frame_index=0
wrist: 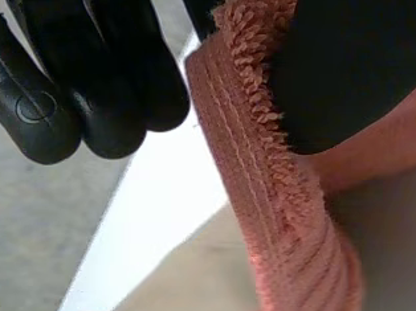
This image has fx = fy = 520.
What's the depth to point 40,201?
58.1 cm
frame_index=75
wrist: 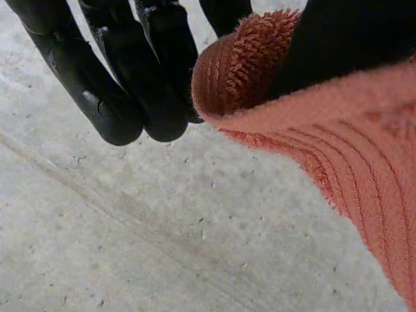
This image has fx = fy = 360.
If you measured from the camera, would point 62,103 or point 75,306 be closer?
Point 75,306
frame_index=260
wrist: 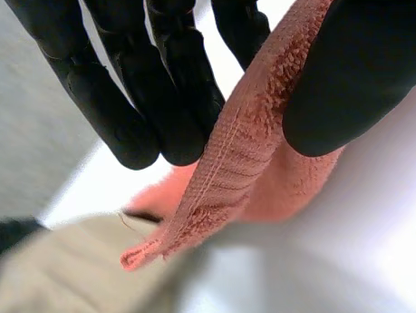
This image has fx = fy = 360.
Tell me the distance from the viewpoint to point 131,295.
28.5 cm
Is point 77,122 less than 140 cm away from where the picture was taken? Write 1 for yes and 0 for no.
1
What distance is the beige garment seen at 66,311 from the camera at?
27.3 cm
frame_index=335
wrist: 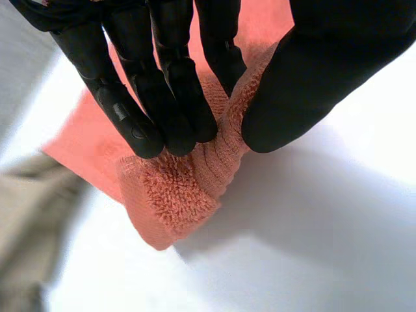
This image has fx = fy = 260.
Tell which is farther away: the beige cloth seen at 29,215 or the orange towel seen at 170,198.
The beige cloth
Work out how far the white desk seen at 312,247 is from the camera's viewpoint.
14.3 cm
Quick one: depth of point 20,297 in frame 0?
58.0 cm
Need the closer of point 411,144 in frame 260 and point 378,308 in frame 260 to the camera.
Point 378,308 in frame 260
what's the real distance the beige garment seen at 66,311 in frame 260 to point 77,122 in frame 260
47.9 cm
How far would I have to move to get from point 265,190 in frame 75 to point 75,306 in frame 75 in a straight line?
38.8 cm
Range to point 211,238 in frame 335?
17.2 cm
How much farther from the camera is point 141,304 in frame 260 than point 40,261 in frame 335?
5.0 cm
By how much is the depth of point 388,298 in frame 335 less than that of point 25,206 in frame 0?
45.3 cm
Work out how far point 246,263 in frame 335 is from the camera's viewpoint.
15.7 cm
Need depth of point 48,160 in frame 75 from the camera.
66.4 cm
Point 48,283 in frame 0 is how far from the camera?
59.2 cm
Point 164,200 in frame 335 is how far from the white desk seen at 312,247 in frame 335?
8.8 cm
